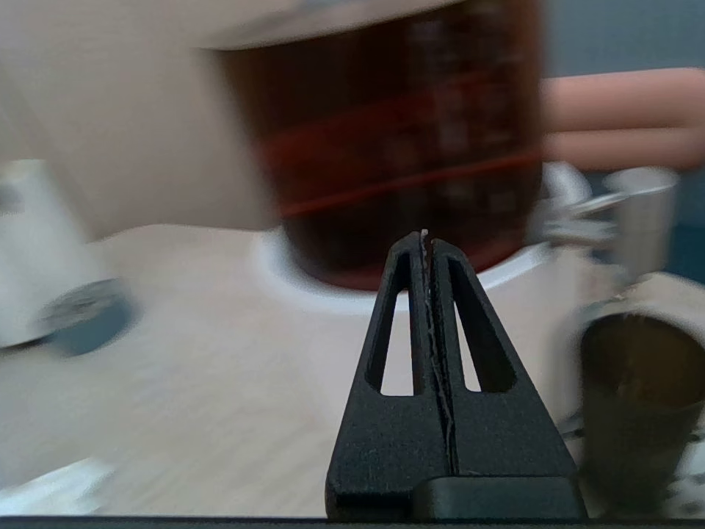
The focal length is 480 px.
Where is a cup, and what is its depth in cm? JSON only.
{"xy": [646, 364], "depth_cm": 31.3}
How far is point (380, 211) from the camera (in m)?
0.25
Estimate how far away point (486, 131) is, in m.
0.25
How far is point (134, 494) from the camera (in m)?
0.51
